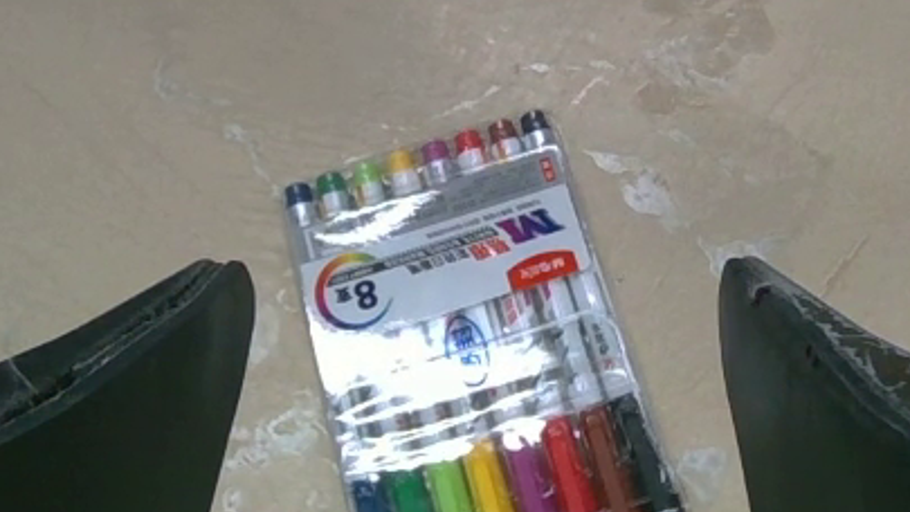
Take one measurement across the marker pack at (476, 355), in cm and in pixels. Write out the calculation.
Real span ≈ 9.5 cm
Edges: (329, 403), (612, 312)
Span in pixels = √((612 - 329)² + (403 - 312)²) = 297 px
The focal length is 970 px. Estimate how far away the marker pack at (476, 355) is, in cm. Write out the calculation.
Distance = focal length · real span / span in pixels = 970 · 9.5 / 297 = 31.0 cm
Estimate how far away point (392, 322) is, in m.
0.31
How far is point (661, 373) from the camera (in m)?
0.32
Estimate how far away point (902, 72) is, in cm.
34.6
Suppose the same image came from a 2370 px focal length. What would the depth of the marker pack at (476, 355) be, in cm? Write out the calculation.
Distance = focal length · real span / span in pixels = 2370 · 9.5 / 297 = 75.8 cm
